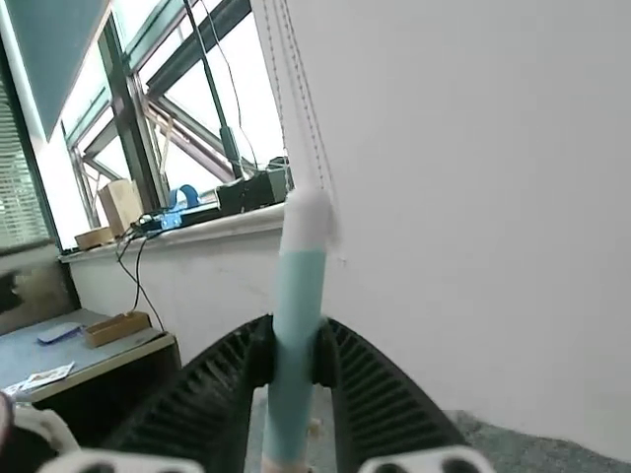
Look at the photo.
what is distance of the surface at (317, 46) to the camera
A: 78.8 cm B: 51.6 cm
B
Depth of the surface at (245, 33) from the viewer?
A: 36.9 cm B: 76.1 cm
B
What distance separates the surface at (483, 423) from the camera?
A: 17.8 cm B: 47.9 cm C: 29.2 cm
B
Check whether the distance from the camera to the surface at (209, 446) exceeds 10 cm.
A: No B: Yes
A
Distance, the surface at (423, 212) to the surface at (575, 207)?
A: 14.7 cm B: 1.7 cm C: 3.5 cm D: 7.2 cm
A
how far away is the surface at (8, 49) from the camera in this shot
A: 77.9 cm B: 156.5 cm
B
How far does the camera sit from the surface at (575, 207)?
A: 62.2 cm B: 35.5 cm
B
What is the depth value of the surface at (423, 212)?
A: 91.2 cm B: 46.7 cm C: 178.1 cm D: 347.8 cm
B
